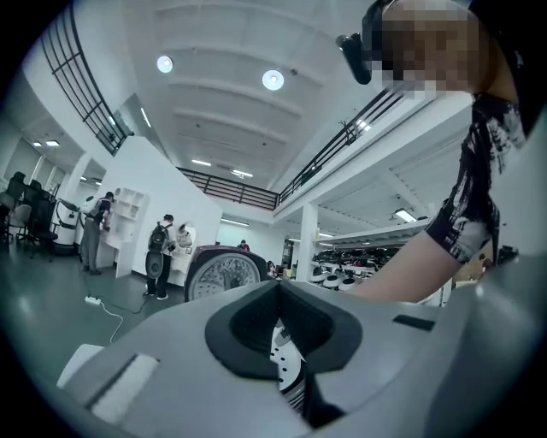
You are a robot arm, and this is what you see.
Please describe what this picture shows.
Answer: A wide-angle view shows a gripper in the foreground, a person with a pixelated face reaching in from the right, and other people standing in a large, white, high-ceilinged room with railed upper levels.
Point column 263, row 210 closer than 300 centimeters to the lens?
Answer: No
Which of the two, point column 303, row 186 or point column 238, row 212, is further from the camera?
Answer: Point column 238, row 212
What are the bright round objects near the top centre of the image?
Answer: They are round ceiling lights.
Length of the straight line joining the black-railed balcony at column 230, row 185 and point column 263, row 210?
Answer: 169 centimeters
Is point column 193, row 161 nearer the camera than the black-railed balcony at column 230, row 185 is?
Answer: No
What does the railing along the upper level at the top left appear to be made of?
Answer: Dark-painted metal
